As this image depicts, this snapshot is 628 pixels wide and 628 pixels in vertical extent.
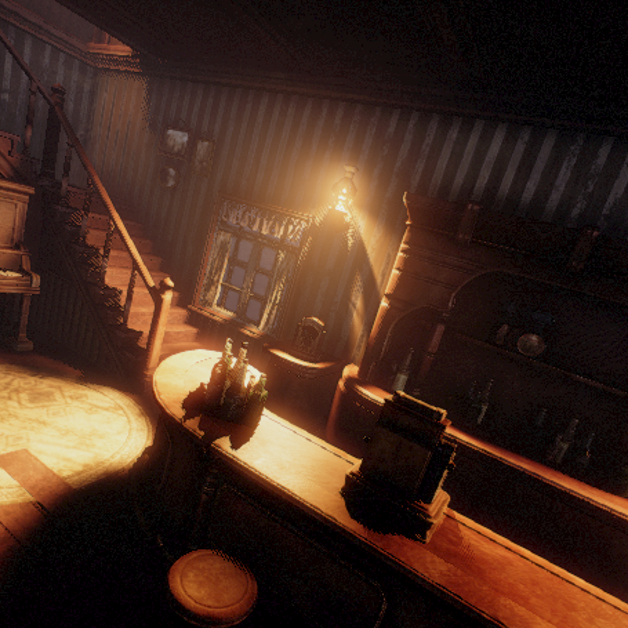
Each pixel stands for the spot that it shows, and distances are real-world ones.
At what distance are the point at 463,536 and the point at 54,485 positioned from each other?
2.78 metres

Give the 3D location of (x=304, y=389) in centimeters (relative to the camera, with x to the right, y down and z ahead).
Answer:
(-11, 82, 463)

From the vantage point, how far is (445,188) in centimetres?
472

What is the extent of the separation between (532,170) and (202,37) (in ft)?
12.5

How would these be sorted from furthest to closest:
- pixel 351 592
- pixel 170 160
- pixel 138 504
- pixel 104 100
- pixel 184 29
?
pixel 104 100 > pixel 170 160 > pixel 184 29 > pixel 138 504 > pixel 351 592

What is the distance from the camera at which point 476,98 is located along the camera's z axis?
4.50 meters

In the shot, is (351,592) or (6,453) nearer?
(351,592)

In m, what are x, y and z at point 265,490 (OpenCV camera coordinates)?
(-0.27, 0.99, 2.37)

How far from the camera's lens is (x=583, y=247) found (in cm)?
366

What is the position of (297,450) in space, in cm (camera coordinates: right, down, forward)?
(-10, 84, 264)

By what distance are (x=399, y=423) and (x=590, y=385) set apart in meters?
2.73

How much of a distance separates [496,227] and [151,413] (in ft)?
12.6

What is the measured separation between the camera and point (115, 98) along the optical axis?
23.3 ft

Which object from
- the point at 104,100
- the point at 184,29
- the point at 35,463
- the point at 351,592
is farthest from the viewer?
the point at 104,100

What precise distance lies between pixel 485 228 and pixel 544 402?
1.72 metres

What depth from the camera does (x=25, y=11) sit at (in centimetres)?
623

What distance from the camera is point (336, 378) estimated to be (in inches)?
204

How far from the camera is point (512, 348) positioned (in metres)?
4.10

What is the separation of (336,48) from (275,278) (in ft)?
8.11

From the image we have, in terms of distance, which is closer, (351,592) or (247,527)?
(351,592)

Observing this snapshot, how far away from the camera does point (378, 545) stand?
1942 millimetres

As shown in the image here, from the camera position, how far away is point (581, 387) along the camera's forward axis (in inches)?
160

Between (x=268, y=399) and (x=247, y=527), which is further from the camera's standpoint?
(x=268, y=399)
